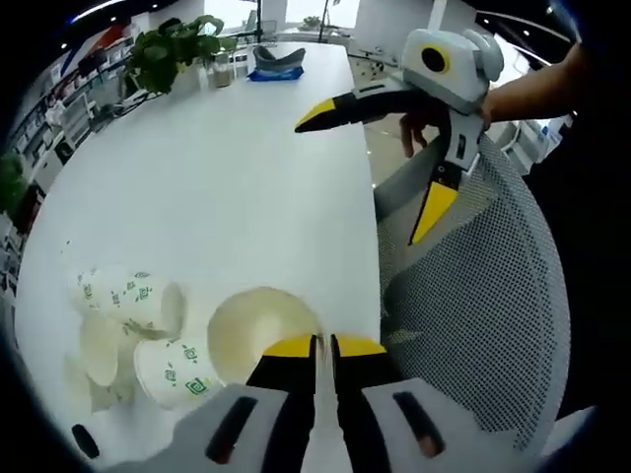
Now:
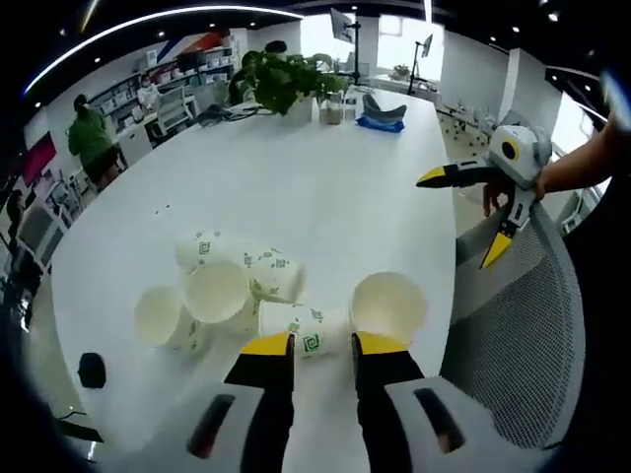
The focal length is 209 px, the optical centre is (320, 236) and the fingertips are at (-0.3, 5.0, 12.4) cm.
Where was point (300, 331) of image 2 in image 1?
[178, 378]
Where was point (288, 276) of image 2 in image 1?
[156, 305]
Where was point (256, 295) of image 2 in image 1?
[141, 332]
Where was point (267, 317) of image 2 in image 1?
[144, 367]
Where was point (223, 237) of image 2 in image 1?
[99, 274]
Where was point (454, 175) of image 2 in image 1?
[350, 108]
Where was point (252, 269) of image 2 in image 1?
[122, 308]
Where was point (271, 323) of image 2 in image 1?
[149, 374]
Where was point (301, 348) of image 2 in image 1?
[188, 394]
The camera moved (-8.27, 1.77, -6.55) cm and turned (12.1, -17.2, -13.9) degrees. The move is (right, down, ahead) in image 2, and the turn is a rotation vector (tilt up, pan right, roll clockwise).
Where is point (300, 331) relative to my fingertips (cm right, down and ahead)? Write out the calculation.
Match in image 1: (178, 378)
Lens distortion: too large to triangulate
Estimated depth ≈ 17.9 cm
Right of the camera ≈ -1.8 cm
Down from the camera ≈ 8.9 cm
From the fingertips = (right, down, depth) - fingertips = (-1.8, 8.9, 17.9) - (-0.3, 5.0, 12.4) = (-1.5, 3.9, 5.5) cm
If I closed now, would that point be between the fingertips? no
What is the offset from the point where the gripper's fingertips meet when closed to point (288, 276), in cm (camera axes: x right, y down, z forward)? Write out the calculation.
Match in image 1: (156, 305)
Lens distortion: too large to triangulate
Estimated depth ≈ 23.0 cm
Right of the camera = (x - centre x) * depth / focal length = (288 - 320) * 23.0 / 209 = -3.5 cm
Down from the camera = (y - centre y) * depth / focal length = (276 - 236) * 23.0 / 209 = 4.4 cm
From the fingertips = (right, down, depth) - fingertips = (-3.5, 4.4, 23.0) - (-0.3, 5.0, 12.4) = (-3.2, -0.6, 10.6) cm
If I closed now, would that point be between the fingertips? no
